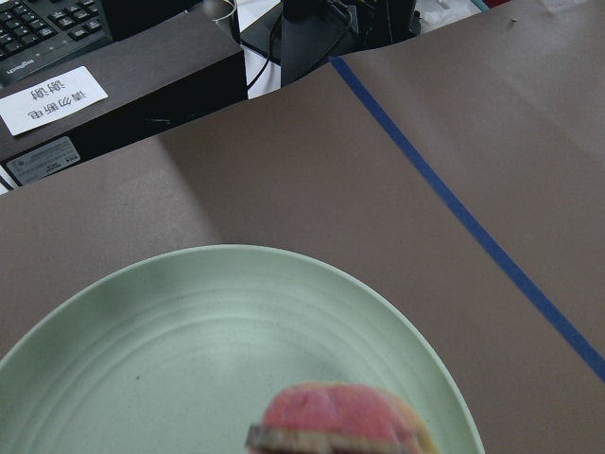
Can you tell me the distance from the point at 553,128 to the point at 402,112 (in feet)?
0.375

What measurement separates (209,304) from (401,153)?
17.0cm

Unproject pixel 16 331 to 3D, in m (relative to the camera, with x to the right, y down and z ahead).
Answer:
(-0.155, 0.057, 0.235)

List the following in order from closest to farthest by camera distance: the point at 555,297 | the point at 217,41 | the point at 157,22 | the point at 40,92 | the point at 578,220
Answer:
1. the point at 555,297
2. the point at 578,220
3. the point at 157,22
4. the point at 40,92
5. the point at 217,41

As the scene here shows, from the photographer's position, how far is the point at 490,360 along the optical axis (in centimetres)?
23.6

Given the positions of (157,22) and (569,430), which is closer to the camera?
(569,430)

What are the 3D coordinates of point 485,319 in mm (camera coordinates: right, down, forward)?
(104, 53, 248)

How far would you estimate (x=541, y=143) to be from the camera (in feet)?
1.050

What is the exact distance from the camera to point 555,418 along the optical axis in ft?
0.727

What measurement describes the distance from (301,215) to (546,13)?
0.324m

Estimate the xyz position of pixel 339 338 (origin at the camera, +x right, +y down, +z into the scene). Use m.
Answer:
(0.019, 0.059, 0.228)

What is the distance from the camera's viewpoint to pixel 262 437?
0.201 metres

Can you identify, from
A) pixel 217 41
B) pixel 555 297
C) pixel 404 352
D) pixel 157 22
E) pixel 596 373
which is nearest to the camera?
pixel 404 352

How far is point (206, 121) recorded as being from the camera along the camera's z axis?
0.318 m

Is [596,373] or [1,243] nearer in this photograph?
[596,373]

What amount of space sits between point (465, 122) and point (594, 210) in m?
0.106

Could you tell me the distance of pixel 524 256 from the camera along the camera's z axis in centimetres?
27.0

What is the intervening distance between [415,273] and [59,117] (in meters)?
0.310

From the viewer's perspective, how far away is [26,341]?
0.657 ft

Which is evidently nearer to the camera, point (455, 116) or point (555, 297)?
point (555, 297)

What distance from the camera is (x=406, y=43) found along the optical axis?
37.4 centimetres

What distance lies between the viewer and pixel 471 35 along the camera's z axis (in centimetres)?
38.3
